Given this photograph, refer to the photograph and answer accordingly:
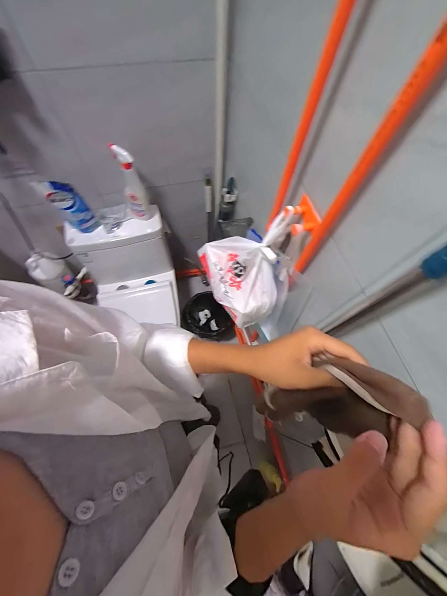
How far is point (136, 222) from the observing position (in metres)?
1.00

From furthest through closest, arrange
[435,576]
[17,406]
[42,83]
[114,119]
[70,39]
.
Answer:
[114,119], [42,83], [70,39], [435,576], [17,406]

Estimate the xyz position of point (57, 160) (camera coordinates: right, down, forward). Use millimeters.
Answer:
(-547, -451, 773)

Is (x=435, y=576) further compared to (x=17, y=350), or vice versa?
(x=435, y=576)

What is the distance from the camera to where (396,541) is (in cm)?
15.2

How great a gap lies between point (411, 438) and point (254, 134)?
38.85 inches

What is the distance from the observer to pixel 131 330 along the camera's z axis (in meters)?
0.34

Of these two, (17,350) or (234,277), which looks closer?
(17,350)

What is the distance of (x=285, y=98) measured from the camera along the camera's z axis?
0.77 m

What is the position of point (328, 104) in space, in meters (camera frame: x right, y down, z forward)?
(0.167, -0.307, 0.373)

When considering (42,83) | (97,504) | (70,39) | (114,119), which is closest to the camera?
(97,504)

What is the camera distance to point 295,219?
0.51 m

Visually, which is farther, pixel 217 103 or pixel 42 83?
pixel 217 103

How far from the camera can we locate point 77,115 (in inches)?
31.08

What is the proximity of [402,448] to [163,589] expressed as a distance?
0.22 m

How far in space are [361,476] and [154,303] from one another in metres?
1.14

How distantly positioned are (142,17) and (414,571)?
98.8 centimetres

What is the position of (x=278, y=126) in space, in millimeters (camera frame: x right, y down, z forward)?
(197, -608, 834)

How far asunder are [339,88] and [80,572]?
59.6cm

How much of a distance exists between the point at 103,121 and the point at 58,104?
0.469 ft

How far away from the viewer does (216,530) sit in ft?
0.87

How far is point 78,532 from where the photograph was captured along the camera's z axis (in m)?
0.16

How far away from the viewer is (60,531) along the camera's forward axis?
0.15m
